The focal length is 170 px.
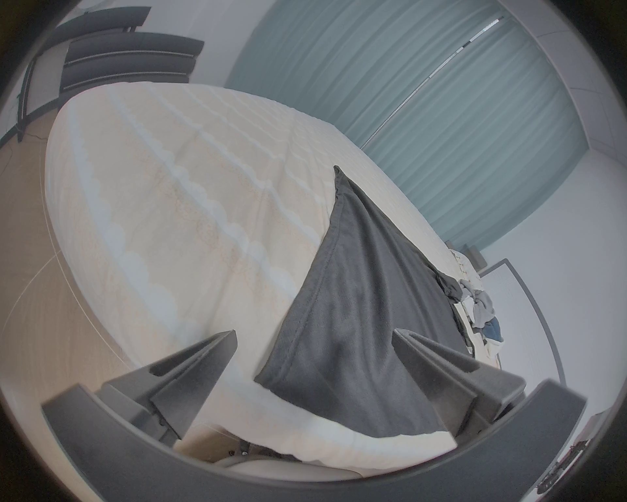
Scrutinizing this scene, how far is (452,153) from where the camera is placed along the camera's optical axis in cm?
106.9

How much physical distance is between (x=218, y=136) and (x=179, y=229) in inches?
6.66

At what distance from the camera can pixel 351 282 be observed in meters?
0.18

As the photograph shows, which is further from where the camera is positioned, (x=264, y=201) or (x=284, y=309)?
(x=264, y=201)

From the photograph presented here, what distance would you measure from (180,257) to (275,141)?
0.27 m

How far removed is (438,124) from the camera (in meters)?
0.98

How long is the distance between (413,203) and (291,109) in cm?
135.3

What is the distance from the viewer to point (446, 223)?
4.655 feet

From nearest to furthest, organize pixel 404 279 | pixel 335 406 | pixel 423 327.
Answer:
pixel 335 406 → pixel 423 327 → pixel 404 279

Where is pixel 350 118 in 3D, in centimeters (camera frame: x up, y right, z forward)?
(113.1, 33.0, 121.0)

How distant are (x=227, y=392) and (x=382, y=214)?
406 millimetres

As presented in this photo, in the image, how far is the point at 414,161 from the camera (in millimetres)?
1236

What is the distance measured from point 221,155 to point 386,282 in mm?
262

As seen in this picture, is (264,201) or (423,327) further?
(423,327)

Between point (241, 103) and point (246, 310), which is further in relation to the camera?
point (241, 103)

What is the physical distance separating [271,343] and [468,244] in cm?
225.0

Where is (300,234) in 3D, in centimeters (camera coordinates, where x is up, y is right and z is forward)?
(1.8, -1.2, 17.9)

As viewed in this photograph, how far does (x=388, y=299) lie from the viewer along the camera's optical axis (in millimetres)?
193

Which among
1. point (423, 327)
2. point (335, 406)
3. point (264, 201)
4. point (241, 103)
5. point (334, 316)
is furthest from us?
point (241, 103)

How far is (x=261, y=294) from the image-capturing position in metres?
0.12

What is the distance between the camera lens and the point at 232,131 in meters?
0.22

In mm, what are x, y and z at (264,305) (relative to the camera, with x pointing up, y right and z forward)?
(-38, -34, 113)

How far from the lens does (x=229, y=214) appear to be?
0.14m
